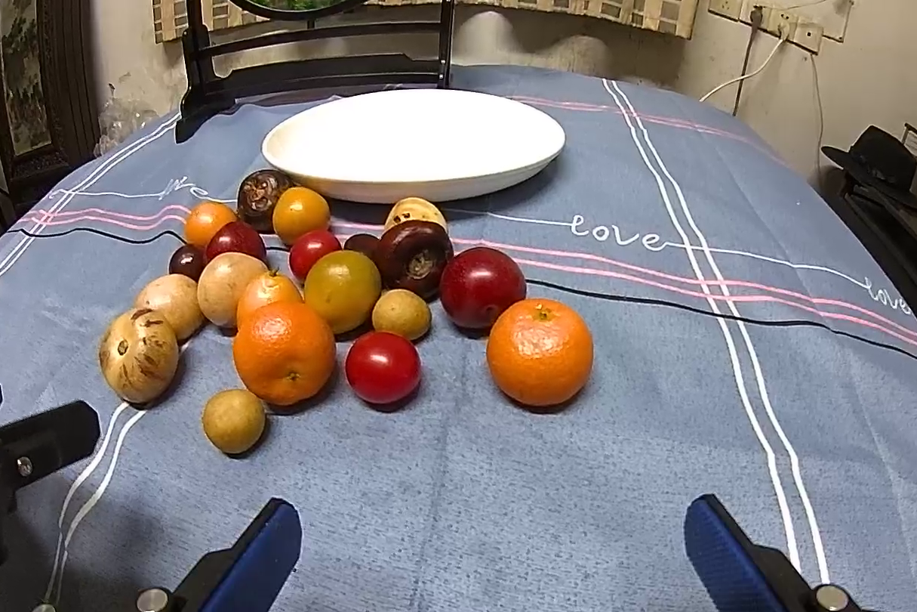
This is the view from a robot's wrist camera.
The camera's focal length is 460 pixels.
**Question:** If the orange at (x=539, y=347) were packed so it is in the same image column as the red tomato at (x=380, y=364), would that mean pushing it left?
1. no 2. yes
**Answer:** 2

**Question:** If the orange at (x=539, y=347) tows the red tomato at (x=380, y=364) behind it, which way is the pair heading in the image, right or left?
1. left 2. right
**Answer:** 2

